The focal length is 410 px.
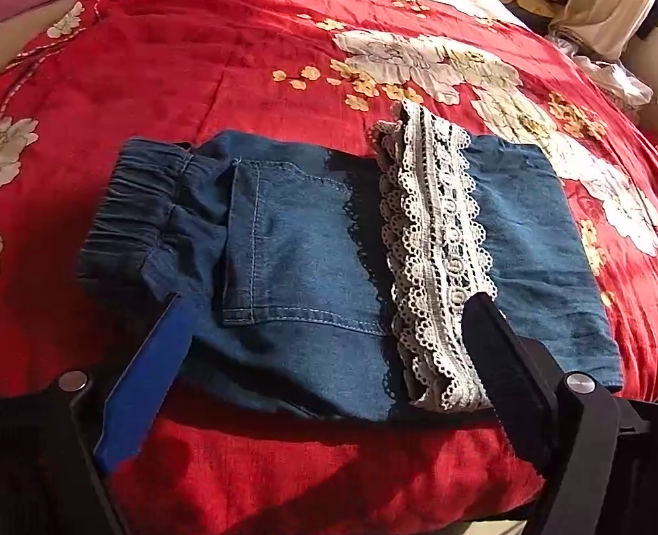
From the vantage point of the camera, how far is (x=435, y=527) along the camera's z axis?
226 mm

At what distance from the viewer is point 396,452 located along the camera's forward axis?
0.208 m

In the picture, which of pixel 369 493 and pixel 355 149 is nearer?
pixel 369 493

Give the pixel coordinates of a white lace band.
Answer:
(433, 262)

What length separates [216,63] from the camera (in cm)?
34.0

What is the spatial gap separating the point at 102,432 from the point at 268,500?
15.5cm

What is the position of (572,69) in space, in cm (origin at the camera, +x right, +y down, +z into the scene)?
(49.4, -37.1, 63.7)

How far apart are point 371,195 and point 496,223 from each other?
0.089 m

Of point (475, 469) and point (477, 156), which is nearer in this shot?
point (475, 469)

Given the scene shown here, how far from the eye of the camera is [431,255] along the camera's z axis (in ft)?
0.770

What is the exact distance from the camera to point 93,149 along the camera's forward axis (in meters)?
0.246

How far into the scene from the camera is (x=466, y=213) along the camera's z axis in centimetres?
26.0

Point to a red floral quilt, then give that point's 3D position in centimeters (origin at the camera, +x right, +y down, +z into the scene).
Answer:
(226, 39), at (-10.5, -22.6, 35.4)

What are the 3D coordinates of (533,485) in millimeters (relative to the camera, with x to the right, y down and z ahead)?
(138, 157, 228)

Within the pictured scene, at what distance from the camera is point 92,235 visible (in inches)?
6.41

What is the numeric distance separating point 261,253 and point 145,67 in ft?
0.803

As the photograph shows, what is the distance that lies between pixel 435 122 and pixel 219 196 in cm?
16.0

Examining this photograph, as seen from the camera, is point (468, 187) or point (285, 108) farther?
point (285, 108)

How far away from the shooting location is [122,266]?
0.515ft
